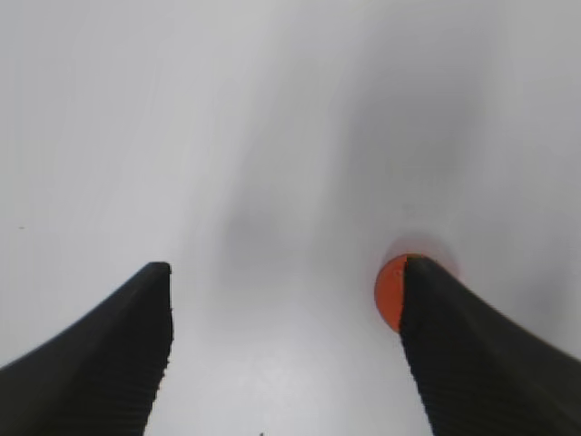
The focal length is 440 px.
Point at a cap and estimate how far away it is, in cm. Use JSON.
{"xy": [389, 291], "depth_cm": 16.6}
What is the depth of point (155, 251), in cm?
18.0
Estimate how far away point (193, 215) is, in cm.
17.9
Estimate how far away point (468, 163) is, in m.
0.168
